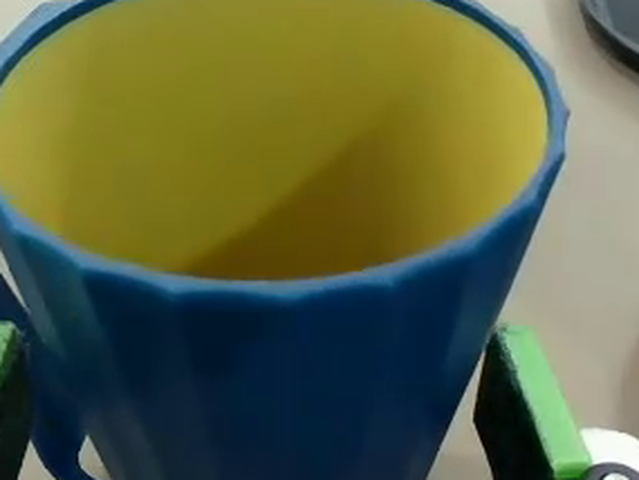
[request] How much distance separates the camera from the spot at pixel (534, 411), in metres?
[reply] Its depth is about 0.111 m.
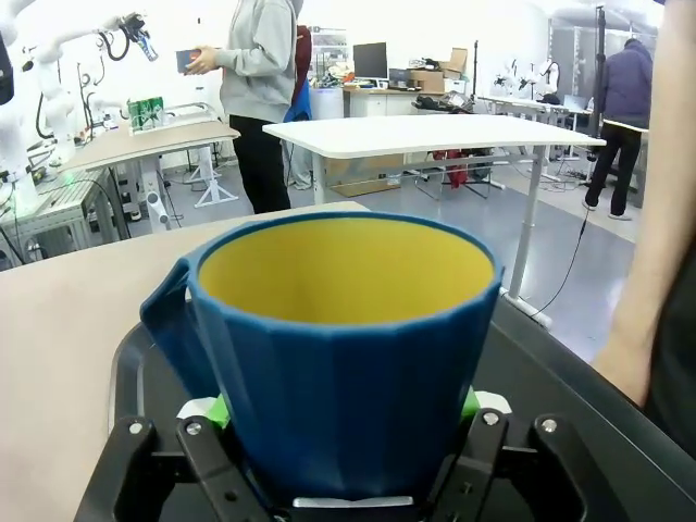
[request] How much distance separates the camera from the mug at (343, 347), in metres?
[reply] Its depth is about 0.063 m.
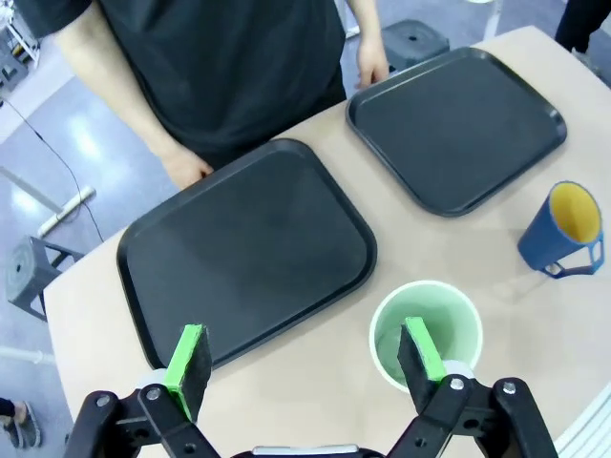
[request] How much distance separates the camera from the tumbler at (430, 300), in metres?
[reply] Its depth is about 0.277 m.
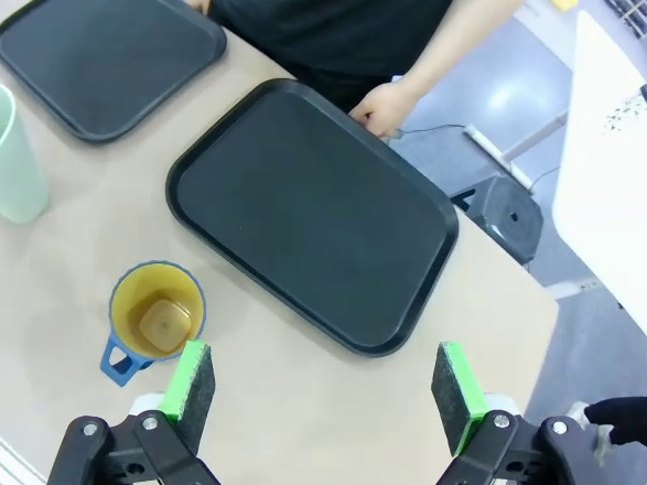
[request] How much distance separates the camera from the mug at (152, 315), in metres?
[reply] Its depth is about 0.384 m.
